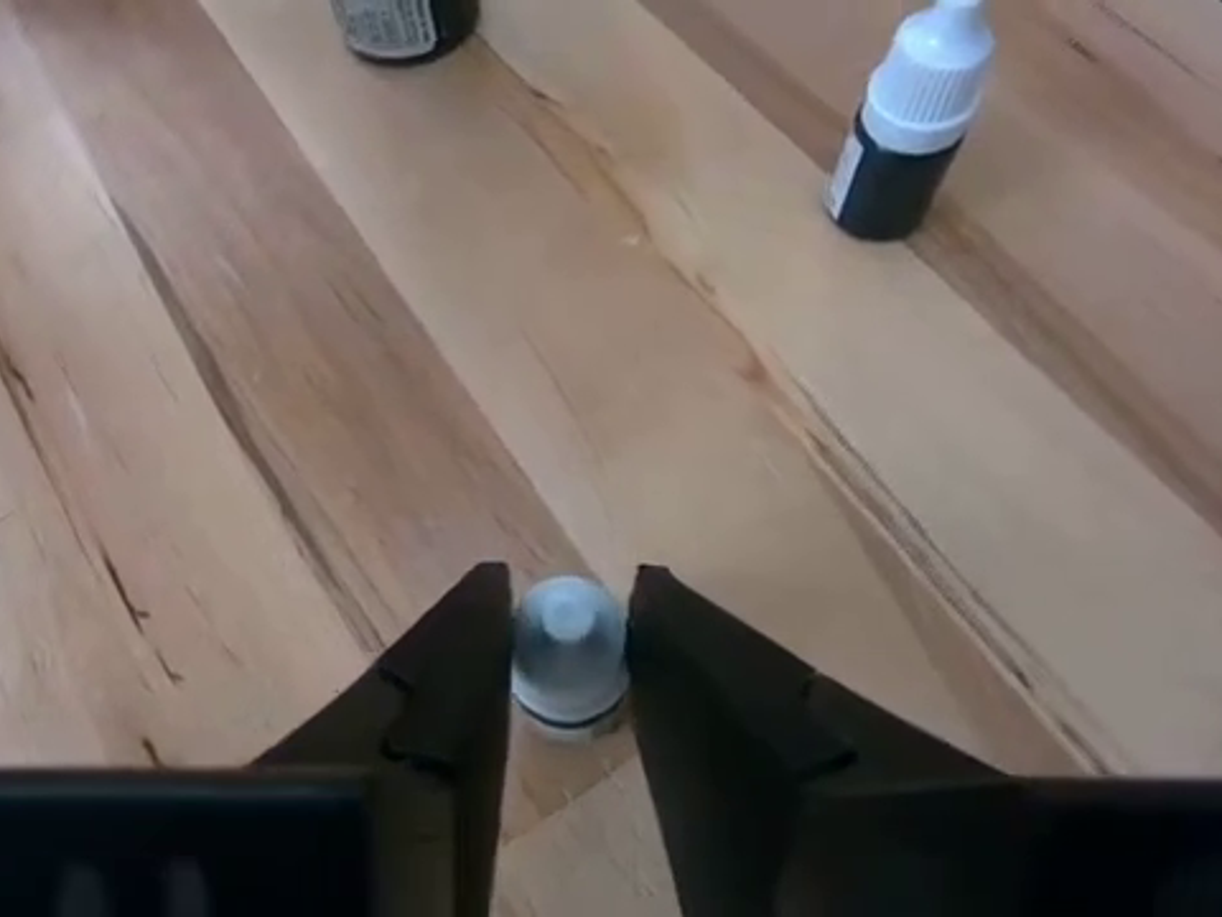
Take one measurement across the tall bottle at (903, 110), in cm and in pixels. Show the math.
Real span ≈ 1.8 cm
Endpoints: (866, 92), (961, 140)
Span in pixels = √((961 - 866)² + (140 - 92)²) = 106 px
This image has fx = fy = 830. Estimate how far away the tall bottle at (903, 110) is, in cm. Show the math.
Depth = focal length × real span / span in pixels = 830 × 1.8 / 106 = 14.1 cm
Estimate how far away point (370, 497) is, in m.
0.157
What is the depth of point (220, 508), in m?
0.160
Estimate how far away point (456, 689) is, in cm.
7.0
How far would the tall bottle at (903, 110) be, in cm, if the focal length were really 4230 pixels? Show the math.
Depth = focal length × real span / span in pixels = 4230 × 1.8 / 106 = 71.8 cm
